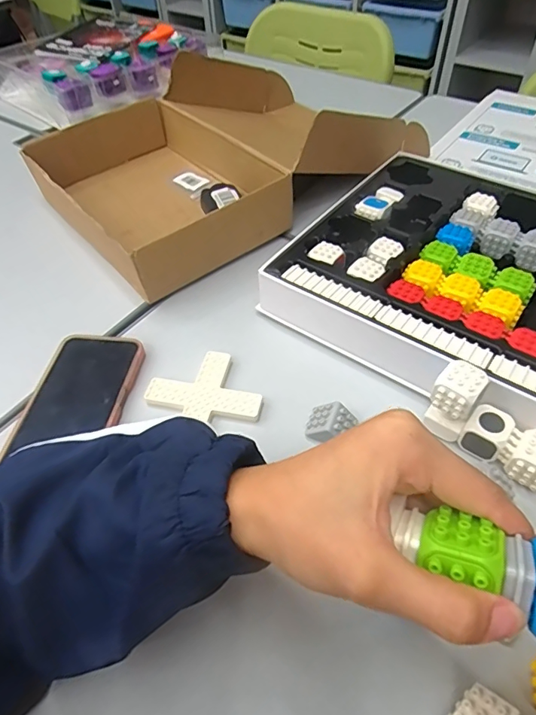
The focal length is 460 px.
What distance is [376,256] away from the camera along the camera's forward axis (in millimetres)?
470

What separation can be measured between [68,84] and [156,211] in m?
0.32

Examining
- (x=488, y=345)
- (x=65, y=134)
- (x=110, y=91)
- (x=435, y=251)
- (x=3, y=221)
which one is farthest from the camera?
(x=3, y=221)

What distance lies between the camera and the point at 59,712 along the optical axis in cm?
27.5

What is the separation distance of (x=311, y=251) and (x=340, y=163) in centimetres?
14.8

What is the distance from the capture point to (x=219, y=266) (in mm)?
524

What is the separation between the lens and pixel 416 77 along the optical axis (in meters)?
1.74

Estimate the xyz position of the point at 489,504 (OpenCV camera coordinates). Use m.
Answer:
(0.088, 0.058, 0.184)

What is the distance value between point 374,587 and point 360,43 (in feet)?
3.78

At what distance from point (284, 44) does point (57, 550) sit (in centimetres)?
121.9

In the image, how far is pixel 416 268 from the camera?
454 millimetres

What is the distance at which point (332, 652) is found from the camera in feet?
0.96

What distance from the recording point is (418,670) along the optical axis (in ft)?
0.92

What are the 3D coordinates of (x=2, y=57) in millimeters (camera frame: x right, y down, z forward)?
(-478, -540, 833)

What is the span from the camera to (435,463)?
18.3cm

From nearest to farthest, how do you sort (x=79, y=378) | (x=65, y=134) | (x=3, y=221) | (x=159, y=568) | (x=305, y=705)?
(x=159, y=568), (x=305, y=705), (x=79, y=378), (x=65, y=134), (x=3, y=221)

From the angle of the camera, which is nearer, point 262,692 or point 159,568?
point 159,568

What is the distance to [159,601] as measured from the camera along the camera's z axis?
0.21 m

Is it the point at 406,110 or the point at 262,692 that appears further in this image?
the point at 406,110

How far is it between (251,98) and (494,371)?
622 mm

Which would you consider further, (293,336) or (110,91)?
(110,91)

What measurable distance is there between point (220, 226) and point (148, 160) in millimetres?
283

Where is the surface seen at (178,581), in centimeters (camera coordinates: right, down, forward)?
(-4.1, 10.1, 20.9)
